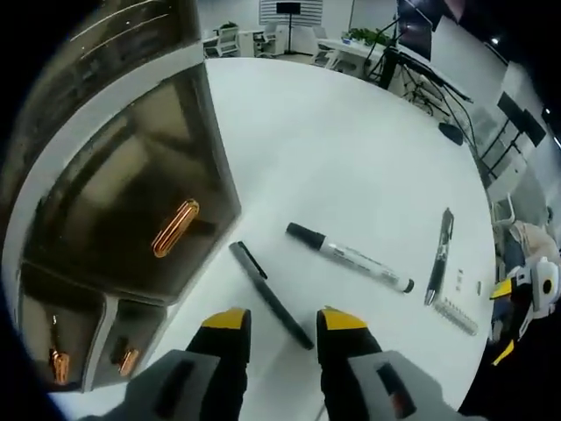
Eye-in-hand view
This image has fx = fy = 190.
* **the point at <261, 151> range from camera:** 22 cm.
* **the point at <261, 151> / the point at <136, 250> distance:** 18 cm.
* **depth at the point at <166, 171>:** 8 cm.
